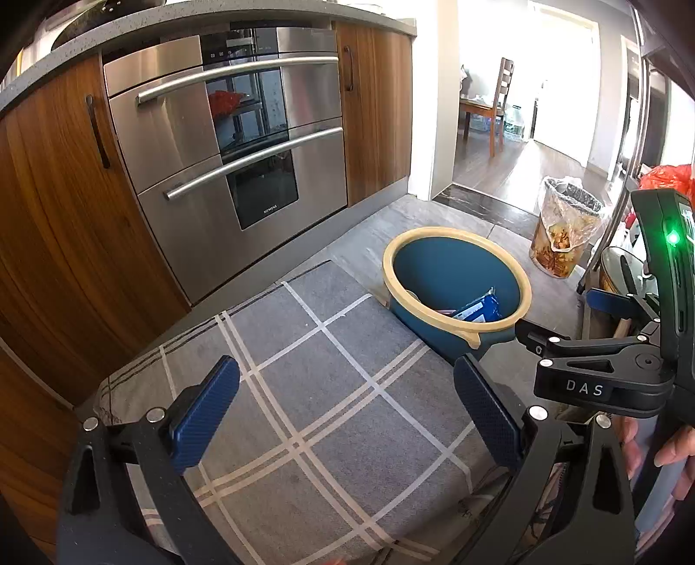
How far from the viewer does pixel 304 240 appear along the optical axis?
0.820m

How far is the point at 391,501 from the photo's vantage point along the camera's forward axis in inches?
8.27

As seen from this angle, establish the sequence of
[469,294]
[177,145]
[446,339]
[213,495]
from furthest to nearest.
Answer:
[469,294]
[177,145]
[446,339]
[213,495]

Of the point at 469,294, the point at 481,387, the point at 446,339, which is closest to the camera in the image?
the point at 481,387

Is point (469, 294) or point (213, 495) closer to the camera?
point (213, 495)

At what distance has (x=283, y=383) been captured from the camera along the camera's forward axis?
324 mm

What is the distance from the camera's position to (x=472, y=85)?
238.6 centimetres

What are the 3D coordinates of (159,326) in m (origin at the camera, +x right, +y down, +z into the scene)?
(-0.448, 0.099, 0.533)

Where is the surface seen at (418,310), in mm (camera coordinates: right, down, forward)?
(97, 33, 338)

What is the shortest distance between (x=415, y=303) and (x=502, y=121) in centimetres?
235.6

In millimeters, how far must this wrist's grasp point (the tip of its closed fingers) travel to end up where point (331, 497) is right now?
210

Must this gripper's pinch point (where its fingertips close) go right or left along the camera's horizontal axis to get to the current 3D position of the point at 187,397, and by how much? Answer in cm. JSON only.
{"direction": "left", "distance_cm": 5.5}

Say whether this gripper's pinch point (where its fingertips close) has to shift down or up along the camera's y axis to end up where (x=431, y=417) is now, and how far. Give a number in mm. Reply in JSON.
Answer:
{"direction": "down", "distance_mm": 121}

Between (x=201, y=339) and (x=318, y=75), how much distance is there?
26.48 inches

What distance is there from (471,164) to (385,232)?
1.110m

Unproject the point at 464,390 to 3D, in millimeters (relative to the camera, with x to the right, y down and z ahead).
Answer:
(51, 44, 98)

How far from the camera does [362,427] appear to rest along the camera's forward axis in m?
0.278

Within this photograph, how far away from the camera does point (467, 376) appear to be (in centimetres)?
9.7

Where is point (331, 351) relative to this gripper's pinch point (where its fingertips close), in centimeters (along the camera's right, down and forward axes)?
(-1.6, 5.5, 22.4)

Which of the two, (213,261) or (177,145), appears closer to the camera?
(177,145)

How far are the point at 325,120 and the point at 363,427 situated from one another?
2.365ft

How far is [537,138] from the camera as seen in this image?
245.1 cm

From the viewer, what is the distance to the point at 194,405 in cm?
7.3

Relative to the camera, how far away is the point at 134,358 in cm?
49.7

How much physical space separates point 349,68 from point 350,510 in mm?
948

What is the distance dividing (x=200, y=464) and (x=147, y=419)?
0.275m

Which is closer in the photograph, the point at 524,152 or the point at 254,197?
the point at 254,197
